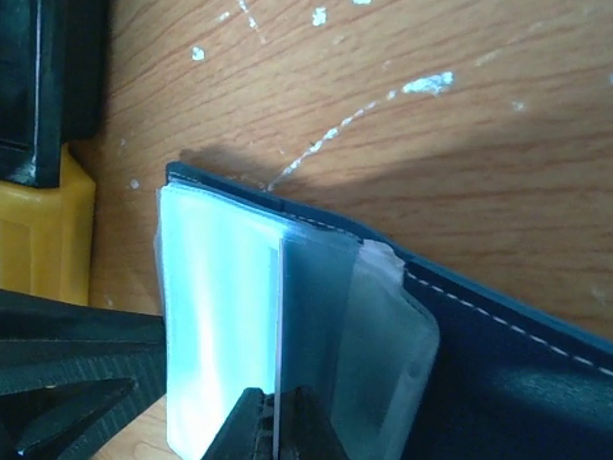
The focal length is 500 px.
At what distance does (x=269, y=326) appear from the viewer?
0.121 m

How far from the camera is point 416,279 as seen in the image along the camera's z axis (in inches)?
3.83

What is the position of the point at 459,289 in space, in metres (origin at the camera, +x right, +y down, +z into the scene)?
(0.028, 0.011, 0.092)

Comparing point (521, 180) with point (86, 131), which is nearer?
point (521, 180)

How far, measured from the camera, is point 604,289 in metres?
0.077

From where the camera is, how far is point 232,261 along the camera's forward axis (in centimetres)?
12.6

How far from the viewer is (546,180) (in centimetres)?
8.1

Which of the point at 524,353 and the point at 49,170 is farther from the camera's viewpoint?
the point at 49,170

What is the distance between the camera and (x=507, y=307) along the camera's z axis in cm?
8.6

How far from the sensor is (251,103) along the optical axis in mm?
132

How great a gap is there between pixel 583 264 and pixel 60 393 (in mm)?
162

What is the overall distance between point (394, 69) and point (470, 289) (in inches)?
1.74

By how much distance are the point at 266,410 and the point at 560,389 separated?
4.7 centimetres

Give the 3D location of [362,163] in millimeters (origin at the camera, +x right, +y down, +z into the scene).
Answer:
(12, -14, 108)

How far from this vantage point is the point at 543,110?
0.260 ft

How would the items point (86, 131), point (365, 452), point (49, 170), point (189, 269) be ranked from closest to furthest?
point (365, 452), point (189, 269), point (49, 170), point (86, 131)

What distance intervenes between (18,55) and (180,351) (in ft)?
0.372

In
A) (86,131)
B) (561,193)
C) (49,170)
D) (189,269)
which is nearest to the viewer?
(561,193)

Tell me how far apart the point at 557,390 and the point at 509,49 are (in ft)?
0.182

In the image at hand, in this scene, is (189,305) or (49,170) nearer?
(189,305)

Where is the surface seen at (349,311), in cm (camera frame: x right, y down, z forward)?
(0.9, 1.7, 10.7)

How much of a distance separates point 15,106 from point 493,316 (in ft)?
0.554

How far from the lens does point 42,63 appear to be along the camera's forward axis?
6.39 inches
